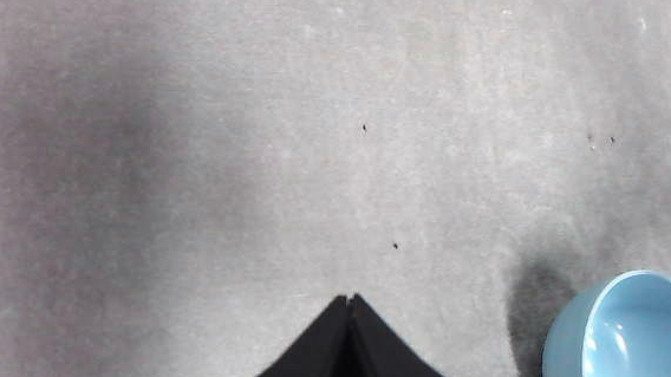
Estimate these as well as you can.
1. On which side, left or right, of the fingers is the blue bowl seen at (x=634, y=358)?
Measured against the claw, the blue bowl seen at (x=634, y=358) lies right.
2. Tell me how much farther the gripper must advance to line up with the blue bowl seen at (x=634, y=358). (in centimetres)
The approach depth from the fingertips to the blue bowl seen at (x=634, y=358) is about 18.8 cm.
